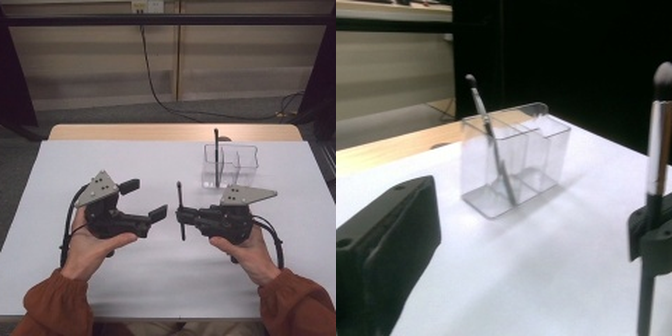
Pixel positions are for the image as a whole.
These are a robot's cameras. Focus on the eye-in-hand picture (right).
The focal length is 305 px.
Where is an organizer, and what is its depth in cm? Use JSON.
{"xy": [529, 153], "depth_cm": 33.7}
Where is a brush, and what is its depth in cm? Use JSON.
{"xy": [658, 140], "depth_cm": 12.9}
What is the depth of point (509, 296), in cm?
26.1
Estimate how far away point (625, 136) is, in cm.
107.9
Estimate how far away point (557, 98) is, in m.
1.27
